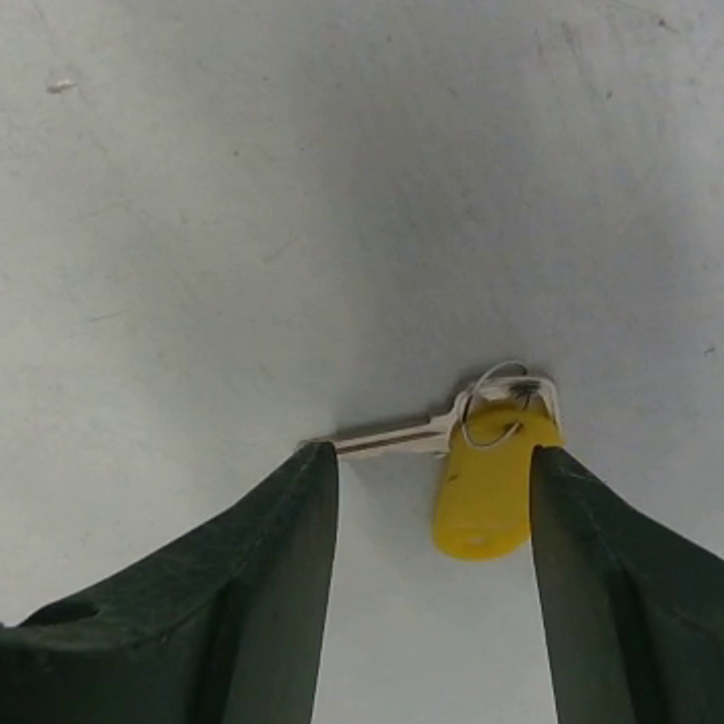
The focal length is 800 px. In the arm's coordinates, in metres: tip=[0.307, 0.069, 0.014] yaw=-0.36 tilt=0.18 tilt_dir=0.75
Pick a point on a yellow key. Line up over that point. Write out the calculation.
Yellow key: at (483, 499)
Where the gripper would land: (427, 422)
Gap right in the image: about 0.012 m
Gap up in the image: about -0.020 m
Image right, in the arm's axes = (cos(yaw), sin(yaw)) = (cos(-0.36), sin(-0.36)) = (0.936, -0.352)
Image up, in the arm's axes = (-sin(yaw), cos(yaw)) = (0.352, 0.936)
Move = gap right * image right + gap up * image up = 0.012 * (0.936, -0.352) + (-0.020) * (0.352, 0.936) = (0.004, -0.023) m
Target = tip + move = (0.307, 0.069) + (0.004, -0.023) = (0.311, 0.046) m
Length of the move = sqrt(0.004^2 + (-0.023)^2) = 0.023 m
Lined up before the move (within 0.02 m)? 0.023 >= 0.02, so no
